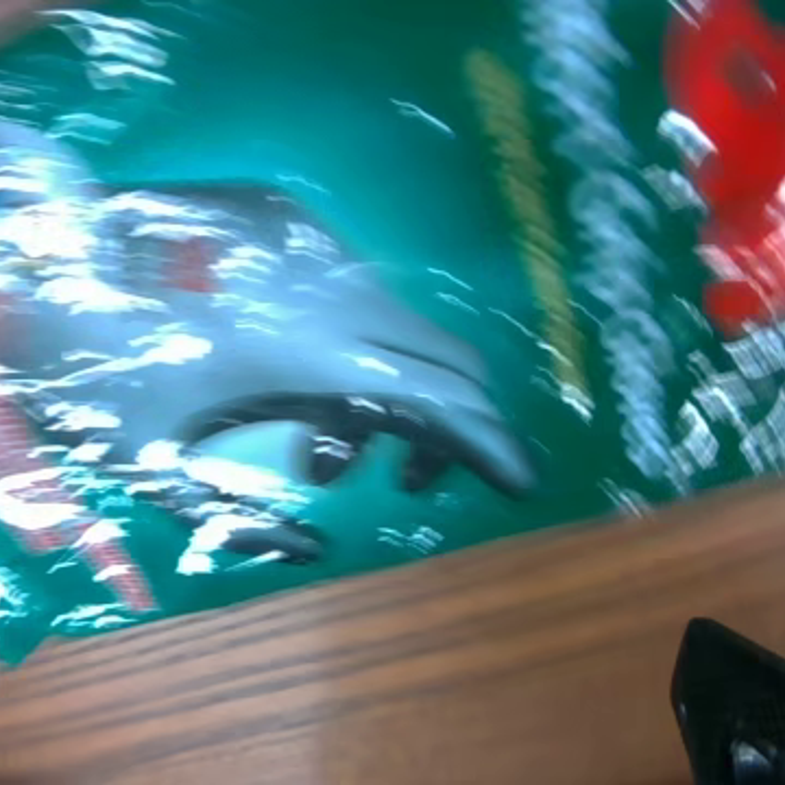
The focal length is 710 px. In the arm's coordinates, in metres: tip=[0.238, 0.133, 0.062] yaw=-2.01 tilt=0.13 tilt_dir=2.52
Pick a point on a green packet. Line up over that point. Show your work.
Green packet: at (293, 293)
Where the gripper would land: (341, 402)
Error right in the picture ~ -0.010 m
Error up in the picture ~ 0.024 m
Picture right, in the arm's axes = (cos(yaw), sin(yaw)) = (cos(-2.01), sin(-2.01)) = (-0.425, -0.905)
Picture up, in the arm's axes = (-sin(yaw), cos(yaw)) = (0.905, -0.425)
Move = error right * picture right + error up * picture up = -0.010 * (-0.425, -0.905) + 0.024 * (0.905, -0.425) = (0.026, -0.001) m
New position = tip + move = (0.238, 0.133) + (0.026, -0.001) = (0.264, 0.132) m
Distance to move = sqrt(0.026**2 + (-0.001)**2) = 0.026 m
Already lined up (within 0.02 m)? 0.026 >= 0.02, so no
